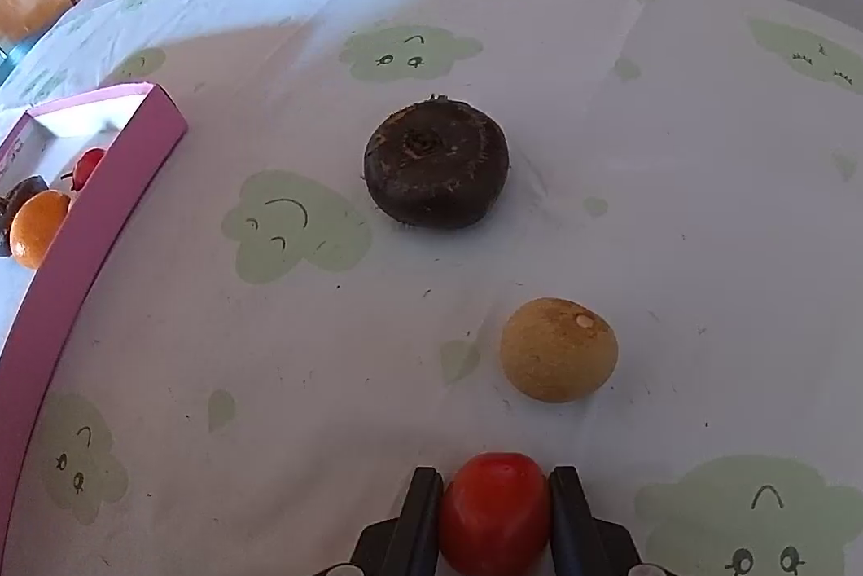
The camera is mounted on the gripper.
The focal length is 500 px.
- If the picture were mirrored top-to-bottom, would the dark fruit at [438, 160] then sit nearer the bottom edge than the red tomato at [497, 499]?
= yes
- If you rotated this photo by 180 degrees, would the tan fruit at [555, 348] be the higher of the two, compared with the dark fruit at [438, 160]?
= yes
